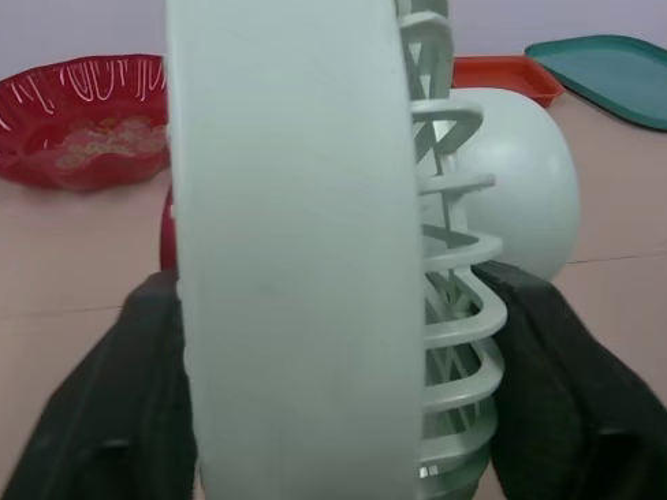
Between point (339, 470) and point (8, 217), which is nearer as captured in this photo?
point (339, 470)

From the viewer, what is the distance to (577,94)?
58.1 centimetres

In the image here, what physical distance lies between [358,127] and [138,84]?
0.529 m

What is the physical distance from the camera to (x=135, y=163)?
39.5cm

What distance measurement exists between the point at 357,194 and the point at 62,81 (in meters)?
0.542

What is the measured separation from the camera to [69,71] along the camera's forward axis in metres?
0.507

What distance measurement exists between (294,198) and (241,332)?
1.5cm

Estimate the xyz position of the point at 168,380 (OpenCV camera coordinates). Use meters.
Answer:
(-0.021, 0.016, 0.066)

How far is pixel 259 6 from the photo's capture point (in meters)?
0.061

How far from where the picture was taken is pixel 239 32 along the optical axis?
0.196ft

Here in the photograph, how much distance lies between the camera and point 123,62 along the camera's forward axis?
20.63 inches

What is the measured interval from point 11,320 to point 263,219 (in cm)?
31.1

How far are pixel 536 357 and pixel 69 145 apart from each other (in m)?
0.490

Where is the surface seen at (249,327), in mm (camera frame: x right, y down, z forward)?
(-9, 8, 58)

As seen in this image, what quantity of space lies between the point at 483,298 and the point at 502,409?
0.57 inches

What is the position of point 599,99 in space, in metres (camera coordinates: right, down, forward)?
(0.268, -0.153, 0.551)

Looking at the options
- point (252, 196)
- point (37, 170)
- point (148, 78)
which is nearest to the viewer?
point (252, 196)

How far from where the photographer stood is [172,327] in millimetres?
70

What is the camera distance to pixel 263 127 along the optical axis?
0.058 m

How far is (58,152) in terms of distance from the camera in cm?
45.4

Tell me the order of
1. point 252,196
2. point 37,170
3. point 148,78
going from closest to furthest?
point 252,196
point 37,170
point 148,78

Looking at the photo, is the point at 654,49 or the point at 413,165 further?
the point at 654,49

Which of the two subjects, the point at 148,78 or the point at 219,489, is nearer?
the point at 219,489
